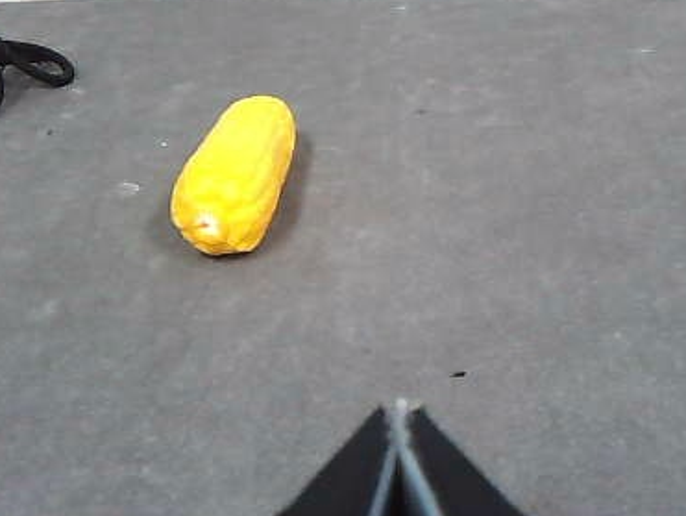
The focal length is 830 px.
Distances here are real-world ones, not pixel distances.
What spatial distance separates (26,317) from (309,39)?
13.70 inches

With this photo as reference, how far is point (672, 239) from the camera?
1.228 ft

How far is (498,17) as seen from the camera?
0.651 meters

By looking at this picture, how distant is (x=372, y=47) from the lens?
0.613 meters

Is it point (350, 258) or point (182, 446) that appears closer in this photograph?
point (182, 446)

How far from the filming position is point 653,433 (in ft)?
0.915

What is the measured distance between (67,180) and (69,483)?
0.223 meters

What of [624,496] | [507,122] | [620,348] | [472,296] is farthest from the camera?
[507,122]

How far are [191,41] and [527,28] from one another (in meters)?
0.254

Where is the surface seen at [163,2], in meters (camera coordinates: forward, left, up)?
(0.730, 0.152, 0.218)

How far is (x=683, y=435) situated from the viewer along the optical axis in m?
0.277

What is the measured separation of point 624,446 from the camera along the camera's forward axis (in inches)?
10.81

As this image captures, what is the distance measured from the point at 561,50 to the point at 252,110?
257 millimetres

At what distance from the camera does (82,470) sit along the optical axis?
0.286 meters

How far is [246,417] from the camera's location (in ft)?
0.987

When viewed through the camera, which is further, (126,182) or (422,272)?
(126,182)

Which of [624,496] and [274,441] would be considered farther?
[274,441]

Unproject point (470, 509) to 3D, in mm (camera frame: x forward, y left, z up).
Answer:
(94, -14, -29)

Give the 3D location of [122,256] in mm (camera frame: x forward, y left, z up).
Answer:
(395, 101, 1)

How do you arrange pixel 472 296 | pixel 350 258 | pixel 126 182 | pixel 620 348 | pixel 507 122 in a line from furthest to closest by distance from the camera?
pixel 507 122, pixel 126 182, pixel 350 258, pixel 472 296, pixel 620 348

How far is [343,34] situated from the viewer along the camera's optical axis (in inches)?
25.23

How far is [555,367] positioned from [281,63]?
0.357 metres

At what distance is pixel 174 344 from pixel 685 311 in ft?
0.678
